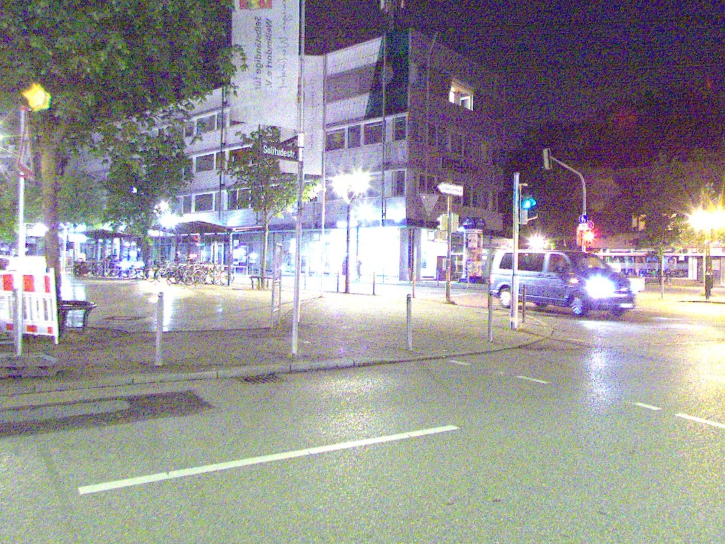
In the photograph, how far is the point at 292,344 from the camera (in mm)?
8437

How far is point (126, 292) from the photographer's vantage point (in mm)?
17850

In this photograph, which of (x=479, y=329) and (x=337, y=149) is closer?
(x=479, y=329)

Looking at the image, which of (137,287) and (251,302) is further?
(137,287)

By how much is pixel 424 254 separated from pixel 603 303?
23.8 meters

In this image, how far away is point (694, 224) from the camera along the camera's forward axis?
29145mm

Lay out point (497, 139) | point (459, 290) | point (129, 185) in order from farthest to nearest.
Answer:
1. point (497, 139)
2. point (129, 185)
3. point (459, 290)

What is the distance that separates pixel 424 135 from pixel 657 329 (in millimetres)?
27307

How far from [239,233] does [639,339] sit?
44314 millimetres

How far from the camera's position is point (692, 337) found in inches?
479

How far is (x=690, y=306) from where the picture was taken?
20209 millimetres

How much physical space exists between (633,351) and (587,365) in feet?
7.32

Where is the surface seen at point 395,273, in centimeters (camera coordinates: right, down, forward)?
(224, 9, 3995)

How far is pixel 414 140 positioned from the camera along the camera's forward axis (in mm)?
38587

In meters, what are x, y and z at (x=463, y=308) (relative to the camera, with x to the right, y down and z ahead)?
(2.89, 0.98, 16.72)

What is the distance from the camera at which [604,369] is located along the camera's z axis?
8051mm

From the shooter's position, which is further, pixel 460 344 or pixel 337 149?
pixel 337 149

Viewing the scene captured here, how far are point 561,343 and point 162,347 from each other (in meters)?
6.82

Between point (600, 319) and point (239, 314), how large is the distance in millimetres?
9188

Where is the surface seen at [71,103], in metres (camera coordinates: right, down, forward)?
(-4.38, -2.44, 8.56)

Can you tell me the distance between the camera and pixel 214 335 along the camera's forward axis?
9.66 meters

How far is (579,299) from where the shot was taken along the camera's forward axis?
1737cm

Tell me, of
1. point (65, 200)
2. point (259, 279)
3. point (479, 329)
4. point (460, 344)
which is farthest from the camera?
point (65, 200)
